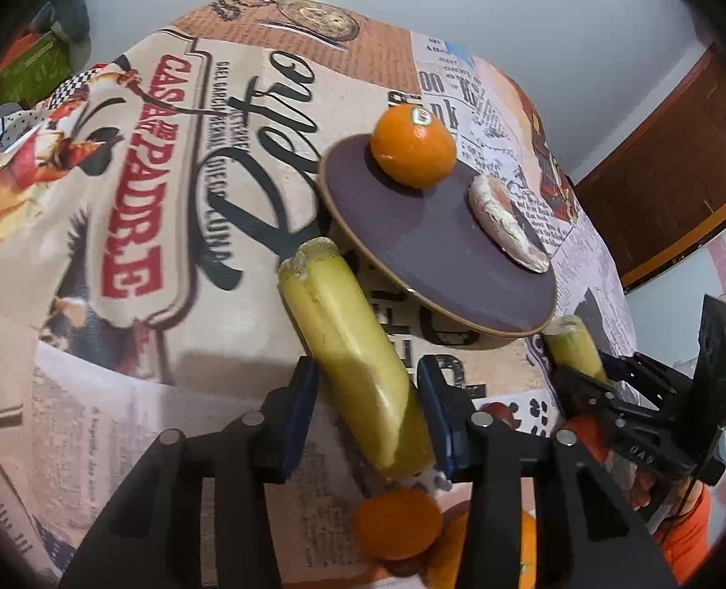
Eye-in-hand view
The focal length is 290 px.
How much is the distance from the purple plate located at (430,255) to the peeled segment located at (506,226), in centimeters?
Going straight from the purple plate located at (430,255) to the peeled segment located at (506,226) covers 7.3 centimeters.
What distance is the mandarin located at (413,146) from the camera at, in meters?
The camera is separated from the mandarin located at (413,146) by 0.171 meters.
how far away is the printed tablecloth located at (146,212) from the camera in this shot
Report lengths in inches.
The printed tablecloth located at (146,212) is at a depth of 5.1 inches.
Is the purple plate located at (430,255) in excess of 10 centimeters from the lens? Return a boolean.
true
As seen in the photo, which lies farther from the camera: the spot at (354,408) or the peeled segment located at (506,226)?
Depth comparison of the spot at (354,408) and the peeled segment located at (506,226): the farther is the peeled segment located at (506,226).
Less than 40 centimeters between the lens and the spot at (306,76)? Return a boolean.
true
